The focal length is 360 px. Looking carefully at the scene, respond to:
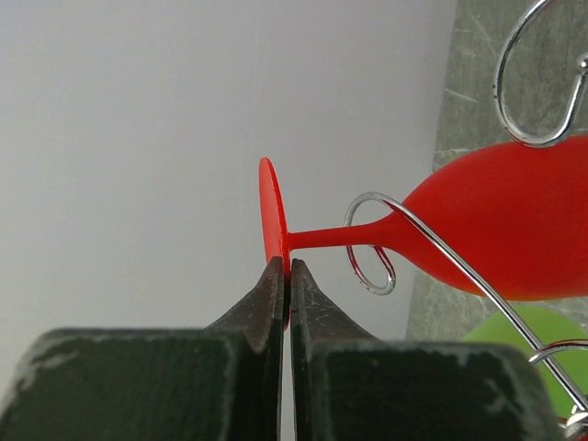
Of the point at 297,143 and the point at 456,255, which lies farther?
the point at 297,143

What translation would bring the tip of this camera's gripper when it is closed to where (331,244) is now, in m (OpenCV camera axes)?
(0.016, -0.009, 0.013)

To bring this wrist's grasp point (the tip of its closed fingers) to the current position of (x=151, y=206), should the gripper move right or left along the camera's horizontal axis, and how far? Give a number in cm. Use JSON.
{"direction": "left", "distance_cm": 16.0}

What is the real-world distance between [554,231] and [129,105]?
0.38 m

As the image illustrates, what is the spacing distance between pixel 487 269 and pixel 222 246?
342mm

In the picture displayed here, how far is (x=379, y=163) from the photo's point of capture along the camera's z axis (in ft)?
1.71

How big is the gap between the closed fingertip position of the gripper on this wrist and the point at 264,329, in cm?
7.0

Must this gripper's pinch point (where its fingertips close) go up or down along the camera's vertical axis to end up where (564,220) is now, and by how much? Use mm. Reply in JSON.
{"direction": "up", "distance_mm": 20}

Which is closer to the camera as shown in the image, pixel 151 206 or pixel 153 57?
pixel 153 57

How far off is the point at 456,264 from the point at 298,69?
0.35 metres

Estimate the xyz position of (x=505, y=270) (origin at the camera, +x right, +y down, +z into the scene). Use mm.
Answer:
(91, 20, 153)

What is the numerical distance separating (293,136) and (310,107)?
4.2 cm

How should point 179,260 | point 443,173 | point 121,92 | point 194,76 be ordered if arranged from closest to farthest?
point 443,173
point 121,92
point 194,76
point 179,260

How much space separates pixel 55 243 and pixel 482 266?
0.40 metres

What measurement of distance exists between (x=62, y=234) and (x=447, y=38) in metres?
0.56

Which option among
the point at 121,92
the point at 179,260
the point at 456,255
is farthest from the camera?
the point at 179,260

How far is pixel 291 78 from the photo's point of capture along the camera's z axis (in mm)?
433

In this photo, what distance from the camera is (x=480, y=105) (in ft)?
1.57

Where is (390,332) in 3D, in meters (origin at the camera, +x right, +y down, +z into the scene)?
(0.168, 0.188, 0.618)

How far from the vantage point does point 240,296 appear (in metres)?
0.48

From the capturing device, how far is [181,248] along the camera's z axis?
1.406 feet

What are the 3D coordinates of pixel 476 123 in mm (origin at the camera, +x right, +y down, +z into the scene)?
(250, -135, 486)

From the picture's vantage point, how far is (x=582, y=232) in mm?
146

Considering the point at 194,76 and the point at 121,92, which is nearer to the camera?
the point at 121,92

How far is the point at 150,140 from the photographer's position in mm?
384

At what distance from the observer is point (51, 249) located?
0.37 metres

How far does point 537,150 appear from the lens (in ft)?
0.55
